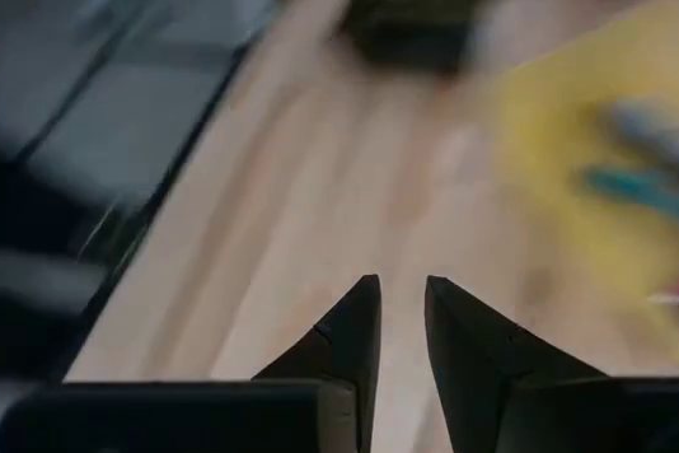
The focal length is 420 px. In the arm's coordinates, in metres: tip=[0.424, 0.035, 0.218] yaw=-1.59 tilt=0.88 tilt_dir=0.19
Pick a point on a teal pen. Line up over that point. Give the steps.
Teal pen: at (678, 210)
Where the gripper would land: (460, 397)
Error right in the picture ≈ 0.176 m
Error up in the picture ≈ 0.126 m
Picture right, in the arm's axes = (cos(yaw), sin(yaw)) = (cos(-1.59), sin(-1.59)) = (-0.019, -1.000)
Picture up, in the arm's axes = (-sin(yaw), cos(yaw)) = (1.000, -0.019)
Move = error right × picture right + error up × picture up = 0.176 × (-0.019, -1.000) + 0.126 × (1.000, -0.019) = (0.123, -0.178) m
Goal = tip + move = (0.424, 0.035) + (0.123, -0.178) = (0.547, -0.143) m
Length of the move = √(0.123² + (-0.178)²) = 0.216 m
Lined up already (within 0.02 m)? 0.216 ≥ 0.02, so no
